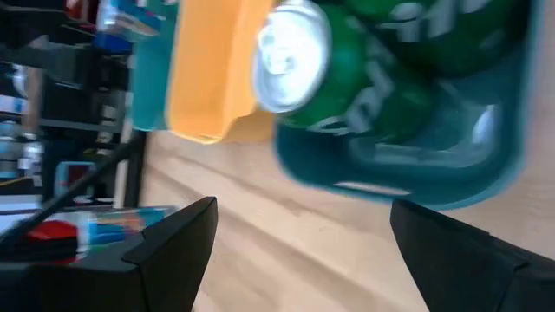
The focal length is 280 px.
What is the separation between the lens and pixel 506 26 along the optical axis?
5.75 inches

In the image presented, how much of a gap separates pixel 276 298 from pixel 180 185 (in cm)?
26.9

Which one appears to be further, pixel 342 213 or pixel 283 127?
pixel 342 213

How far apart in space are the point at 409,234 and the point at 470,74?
14.7cm

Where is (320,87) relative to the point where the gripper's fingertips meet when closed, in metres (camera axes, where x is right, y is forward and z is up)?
(0.008, 0.019, 0.051)

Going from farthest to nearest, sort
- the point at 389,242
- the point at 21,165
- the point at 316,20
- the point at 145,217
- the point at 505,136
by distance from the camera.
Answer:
the point at 21,165, the point at 145,217, the point at 389,242, the point at 505,136, the point at 316,20

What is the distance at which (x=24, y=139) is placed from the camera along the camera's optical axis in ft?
7.38

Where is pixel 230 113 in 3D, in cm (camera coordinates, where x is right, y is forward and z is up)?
(-6.6, 38.3, 6.0)

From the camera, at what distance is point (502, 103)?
0.17 meters

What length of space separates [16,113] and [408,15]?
112.10 inches

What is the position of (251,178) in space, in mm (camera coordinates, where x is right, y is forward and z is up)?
(-35, 352, -26)

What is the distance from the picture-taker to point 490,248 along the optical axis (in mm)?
66

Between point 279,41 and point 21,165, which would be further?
point 21,165

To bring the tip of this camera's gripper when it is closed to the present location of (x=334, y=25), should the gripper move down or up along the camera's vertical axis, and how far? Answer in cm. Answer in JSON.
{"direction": "up", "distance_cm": 7.8}

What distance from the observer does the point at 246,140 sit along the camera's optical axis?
305 millimetres

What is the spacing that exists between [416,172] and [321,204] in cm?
9.7

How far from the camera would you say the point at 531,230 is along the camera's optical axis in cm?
16.3

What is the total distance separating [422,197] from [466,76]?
10.1 centimetres

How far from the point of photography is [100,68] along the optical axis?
57.9cm

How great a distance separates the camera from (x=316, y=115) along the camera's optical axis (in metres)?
0.14

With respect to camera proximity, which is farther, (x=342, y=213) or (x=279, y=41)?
(x=342, y=213)

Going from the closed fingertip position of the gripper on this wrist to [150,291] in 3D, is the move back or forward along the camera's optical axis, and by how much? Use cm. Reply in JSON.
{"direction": "back", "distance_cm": 4.8}

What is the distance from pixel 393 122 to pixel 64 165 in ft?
9.08

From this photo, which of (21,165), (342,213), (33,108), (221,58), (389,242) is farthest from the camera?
(21,165)

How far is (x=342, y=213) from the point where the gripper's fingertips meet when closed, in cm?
15.7

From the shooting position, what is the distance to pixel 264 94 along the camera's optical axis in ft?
0.48

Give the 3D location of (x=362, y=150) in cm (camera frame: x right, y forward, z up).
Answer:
(7.1, 23.8, 0.6)
